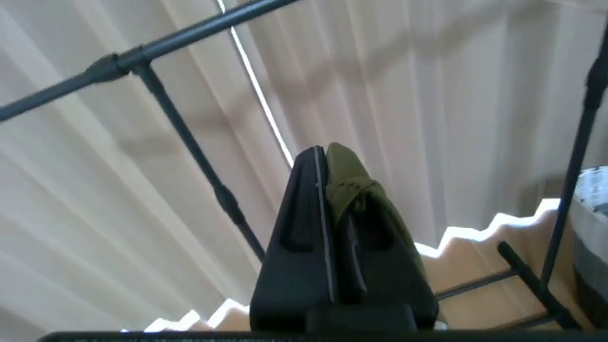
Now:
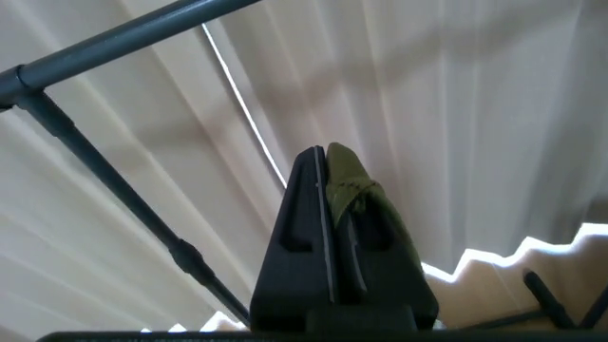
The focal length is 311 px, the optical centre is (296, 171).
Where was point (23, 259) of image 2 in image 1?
[57, 245]
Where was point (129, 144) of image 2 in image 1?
[166, 130]
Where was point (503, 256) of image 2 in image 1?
[479, 229]
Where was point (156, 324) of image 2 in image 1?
[169, 314]
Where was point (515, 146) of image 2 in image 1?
[476, 127]
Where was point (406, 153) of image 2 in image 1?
[389, 136]
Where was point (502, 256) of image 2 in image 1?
[478, 230]
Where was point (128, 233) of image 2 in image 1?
[153, 217]
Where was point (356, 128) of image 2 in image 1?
[349, 114]
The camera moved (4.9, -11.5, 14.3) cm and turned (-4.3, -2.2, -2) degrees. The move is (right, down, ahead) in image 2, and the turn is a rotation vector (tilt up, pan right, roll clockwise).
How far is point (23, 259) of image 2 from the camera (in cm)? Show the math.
Match in image 1: (57, 245)
Lens distortion: small
Corrected for the turn = (57, 245) rotated by (4.3, 2.2, 2) degrees = (77, 211)
Parallax in x = 77 - 23 = 54 px
Pixels from centre = 77 - 296 = -219 px
Depth = (focal length * move right - pixels from centre * move ahead) / parallax = (311 * 4.9 - (-219) * 14.3) / 54 = (1523.9 - (-3131.7)) / 54 = 4655.6 / 54 = 86.2 cm
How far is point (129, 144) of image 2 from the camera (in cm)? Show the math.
Match in image 1: (166, 130)
Lens distortion: small
Corrected for the turn = (166, 130) rotated by (4.3, 2.2, 2) degrees = (180, 102)
Parallax in x = 180 - 129 = 51 px
Pixels from centre = 180 - 296 = -116 px
Depth = (focal length * move right - pixels from centre * move ahead) / parallax = (311 * 4.9 - (-116) * 14.3) / 51 = (1523.9 - (-1658.8)) / 51 = 3182.7 / 51 = 62.4 cm
